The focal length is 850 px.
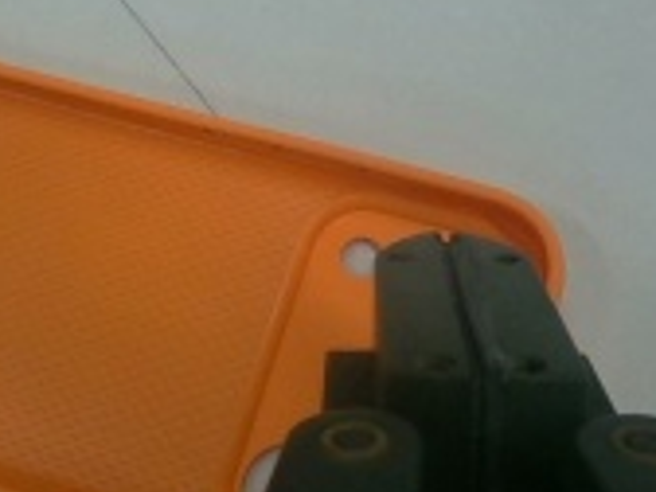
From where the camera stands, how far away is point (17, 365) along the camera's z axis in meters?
0.16

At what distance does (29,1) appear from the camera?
0.600 feet

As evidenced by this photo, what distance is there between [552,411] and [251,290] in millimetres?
88

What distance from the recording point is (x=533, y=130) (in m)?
0.16

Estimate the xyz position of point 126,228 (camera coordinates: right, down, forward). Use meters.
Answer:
(-0.038, -0.003, 0.163)

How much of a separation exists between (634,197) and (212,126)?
0.08 m

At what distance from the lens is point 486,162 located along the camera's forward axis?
0.530 feet

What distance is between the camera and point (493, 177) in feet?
0.53

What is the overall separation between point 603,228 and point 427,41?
5.1cm

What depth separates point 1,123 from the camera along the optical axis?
6.77 inches

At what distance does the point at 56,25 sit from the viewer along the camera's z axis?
181 mm

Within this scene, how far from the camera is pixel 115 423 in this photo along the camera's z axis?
15.3cm

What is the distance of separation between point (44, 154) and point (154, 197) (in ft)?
0.08

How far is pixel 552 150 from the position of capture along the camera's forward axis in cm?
16.1

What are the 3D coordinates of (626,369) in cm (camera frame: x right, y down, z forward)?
(5.3, 2.2, 14.8)

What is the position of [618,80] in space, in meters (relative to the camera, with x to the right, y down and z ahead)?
(0.057, -0.032, 0.164)

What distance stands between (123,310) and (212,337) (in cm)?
1.8

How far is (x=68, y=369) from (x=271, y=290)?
4.0cm
